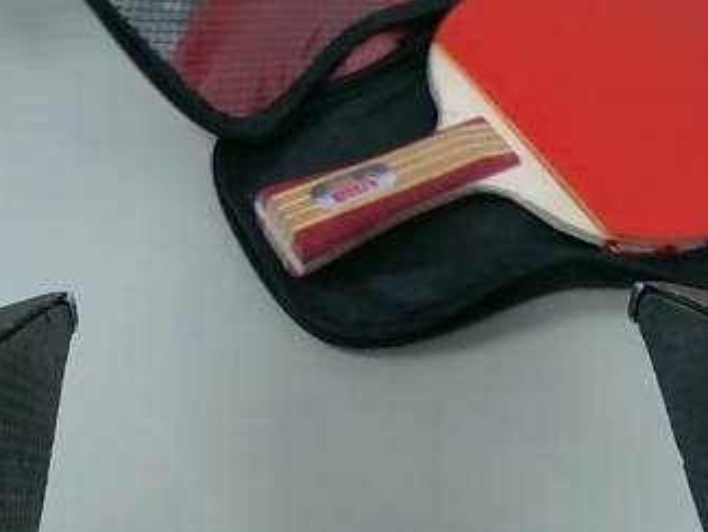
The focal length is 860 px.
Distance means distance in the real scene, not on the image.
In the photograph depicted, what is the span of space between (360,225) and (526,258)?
2.14 inches

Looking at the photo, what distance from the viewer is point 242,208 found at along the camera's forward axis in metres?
0.281

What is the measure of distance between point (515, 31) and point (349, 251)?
11.9 cm

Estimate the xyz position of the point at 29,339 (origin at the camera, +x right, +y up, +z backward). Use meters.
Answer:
(-0.034, -0.008, -0.086)

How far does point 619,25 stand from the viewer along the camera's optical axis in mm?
341

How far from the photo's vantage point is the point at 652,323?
0.109 m

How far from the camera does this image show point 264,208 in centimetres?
27.0

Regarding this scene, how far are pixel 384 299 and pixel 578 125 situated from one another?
0.098 m

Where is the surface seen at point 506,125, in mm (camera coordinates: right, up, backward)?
(52, 49, -303)

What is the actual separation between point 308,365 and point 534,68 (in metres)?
0.142

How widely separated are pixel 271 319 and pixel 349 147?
2.76 inches

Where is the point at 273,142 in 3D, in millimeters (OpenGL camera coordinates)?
(-29, 43, -299)

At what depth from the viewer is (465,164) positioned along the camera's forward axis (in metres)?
0.286

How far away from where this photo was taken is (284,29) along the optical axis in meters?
0.326

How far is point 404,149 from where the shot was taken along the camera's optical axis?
0.939 feet

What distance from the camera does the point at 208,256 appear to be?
280 millimetres

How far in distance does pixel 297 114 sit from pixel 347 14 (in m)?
0.058

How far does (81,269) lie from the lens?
0.270 metres
